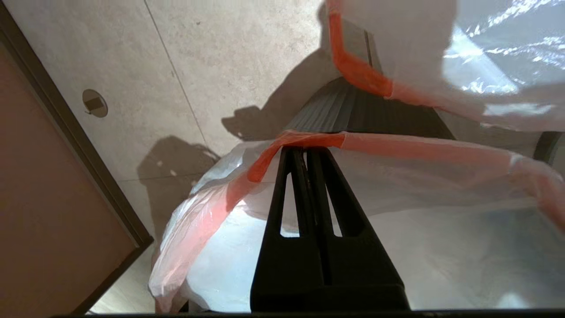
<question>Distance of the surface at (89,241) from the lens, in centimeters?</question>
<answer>62.8 cm</answer>
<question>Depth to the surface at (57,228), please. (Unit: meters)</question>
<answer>0.574 m</answer>
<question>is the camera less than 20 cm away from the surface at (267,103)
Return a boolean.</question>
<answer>false</answer>
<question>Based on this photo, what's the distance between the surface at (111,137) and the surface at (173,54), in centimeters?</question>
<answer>28.2 cm</answer>
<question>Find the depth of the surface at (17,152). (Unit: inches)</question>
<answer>20.7 in</answer>
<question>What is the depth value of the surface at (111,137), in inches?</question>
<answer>24.3 in</answer>
